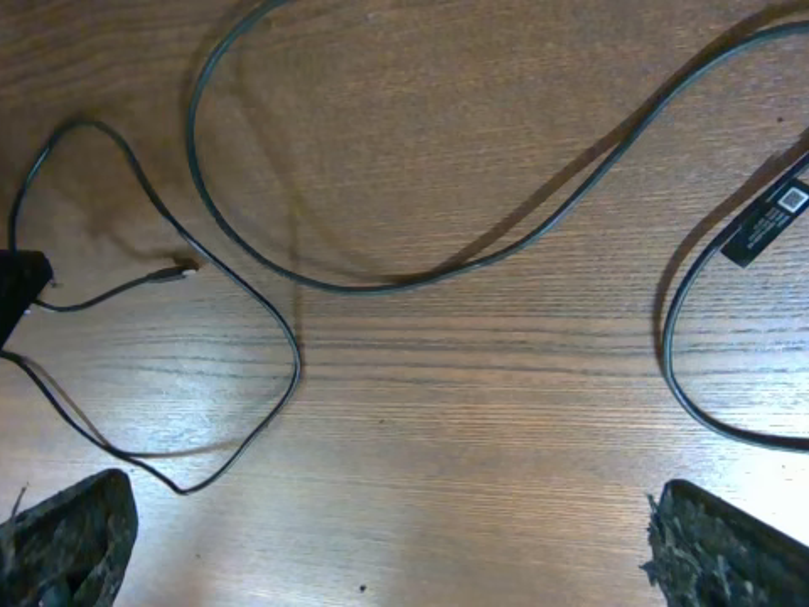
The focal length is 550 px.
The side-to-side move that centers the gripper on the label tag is fourteen centimetres right.
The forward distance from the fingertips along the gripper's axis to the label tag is thirteen centimetres.
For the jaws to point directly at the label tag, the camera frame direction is up.
